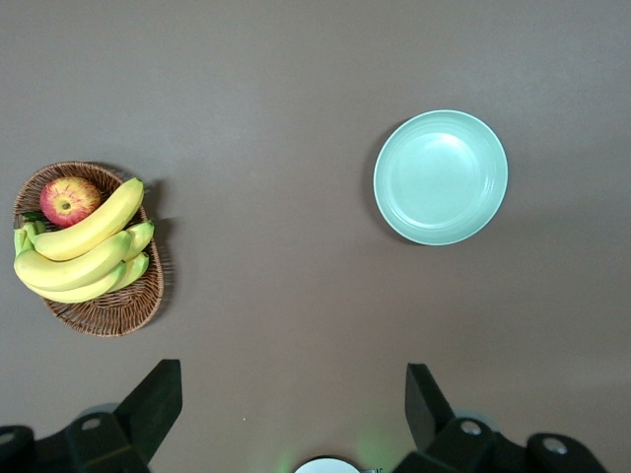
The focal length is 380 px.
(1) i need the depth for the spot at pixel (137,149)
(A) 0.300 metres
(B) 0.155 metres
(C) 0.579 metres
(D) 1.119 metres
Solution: C
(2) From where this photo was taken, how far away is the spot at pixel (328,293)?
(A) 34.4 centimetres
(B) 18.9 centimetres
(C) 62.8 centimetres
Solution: C
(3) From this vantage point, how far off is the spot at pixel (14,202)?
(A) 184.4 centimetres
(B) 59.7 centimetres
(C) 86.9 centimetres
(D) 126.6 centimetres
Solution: B
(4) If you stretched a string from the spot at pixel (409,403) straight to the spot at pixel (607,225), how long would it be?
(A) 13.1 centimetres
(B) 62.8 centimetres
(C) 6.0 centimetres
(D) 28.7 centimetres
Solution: B
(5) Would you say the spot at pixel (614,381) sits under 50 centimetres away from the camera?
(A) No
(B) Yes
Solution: A
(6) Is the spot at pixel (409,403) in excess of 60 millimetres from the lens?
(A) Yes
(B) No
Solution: A
